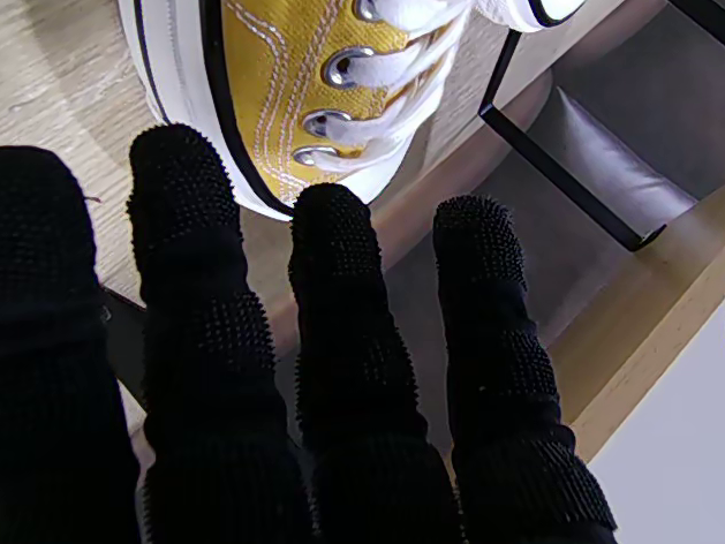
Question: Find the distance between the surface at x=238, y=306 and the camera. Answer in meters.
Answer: Around 0.099 meters

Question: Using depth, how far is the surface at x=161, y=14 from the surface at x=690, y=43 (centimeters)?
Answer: Around 55.8 centimeters

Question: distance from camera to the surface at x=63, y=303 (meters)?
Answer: Around 0.090 meters

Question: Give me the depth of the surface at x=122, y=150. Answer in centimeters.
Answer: Around 17.9 centimeters

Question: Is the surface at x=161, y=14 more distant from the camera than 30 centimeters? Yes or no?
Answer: No

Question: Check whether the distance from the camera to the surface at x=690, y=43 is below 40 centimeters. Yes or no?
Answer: No

